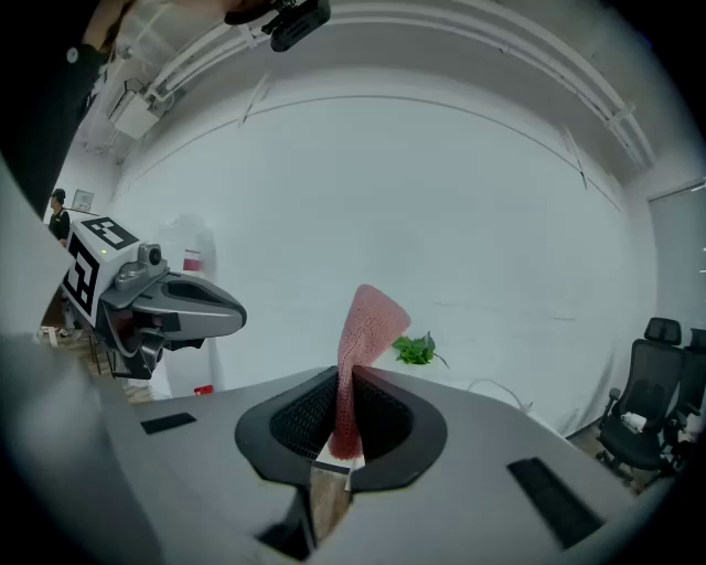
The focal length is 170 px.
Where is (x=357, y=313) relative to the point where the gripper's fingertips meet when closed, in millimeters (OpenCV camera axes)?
(10, -29, 13)

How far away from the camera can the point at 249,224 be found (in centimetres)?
72.8

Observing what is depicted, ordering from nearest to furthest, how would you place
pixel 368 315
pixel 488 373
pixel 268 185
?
pixel 368 315 → pixel 488 373 → pixel 268 185

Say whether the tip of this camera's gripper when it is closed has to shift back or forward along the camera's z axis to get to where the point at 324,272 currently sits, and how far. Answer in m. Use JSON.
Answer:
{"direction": "forward", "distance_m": 0.572}

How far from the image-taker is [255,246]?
0.720 m

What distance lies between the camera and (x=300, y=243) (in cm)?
69.3

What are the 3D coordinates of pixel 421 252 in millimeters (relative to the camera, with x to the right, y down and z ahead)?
(276, -117, 635)

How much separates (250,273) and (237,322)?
696 mm

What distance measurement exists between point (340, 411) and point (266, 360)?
79.7 centimetres

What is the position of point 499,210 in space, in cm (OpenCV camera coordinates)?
(67.0, -32.6, 58.5)

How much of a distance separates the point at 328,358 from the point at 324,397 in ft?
2.128

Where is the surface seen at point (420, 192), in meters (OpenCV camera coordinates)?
(0.289, -0.380, 0.636)

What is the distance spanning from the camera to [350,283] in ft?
2.186

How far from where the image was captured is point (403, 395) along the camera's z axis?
6.5 cm

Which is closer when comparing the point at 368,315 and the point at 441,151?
the point at 368,315

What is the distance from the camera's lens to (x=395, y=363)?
63.6cm

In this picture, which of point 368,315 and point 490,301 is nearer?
point 368,315

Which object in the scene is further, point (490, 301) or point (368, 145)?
point (368, 145)

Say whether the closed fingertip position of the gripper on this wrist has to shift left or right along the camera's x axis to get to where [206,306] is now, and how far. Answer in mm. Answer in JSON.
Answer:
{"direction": "left", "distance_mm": 126}

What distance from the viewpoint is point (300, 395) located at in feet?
0.211

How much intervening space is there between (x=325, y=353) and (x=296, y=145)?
104.1 centimetres

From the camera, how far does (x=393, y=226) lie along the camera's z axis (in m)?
0.650

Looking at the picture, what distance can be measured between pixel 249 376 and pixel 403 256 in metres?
0.954

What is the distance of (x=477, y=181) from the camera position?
599mm

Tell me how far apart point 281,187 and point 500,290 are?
43.80 inches

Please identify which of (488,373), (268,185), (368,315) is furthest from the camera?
(268,185)

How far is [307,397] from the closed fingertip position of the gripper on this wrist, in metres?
0.042
